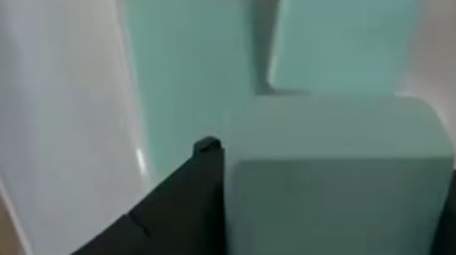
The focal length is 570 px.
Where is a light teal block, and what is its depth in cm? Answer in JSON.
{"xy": [338, 170], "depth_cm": 7.5}
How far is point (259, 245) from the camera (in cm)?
8.0
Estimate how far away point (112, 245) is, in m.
0.066
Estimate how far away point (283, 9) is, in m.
0.132
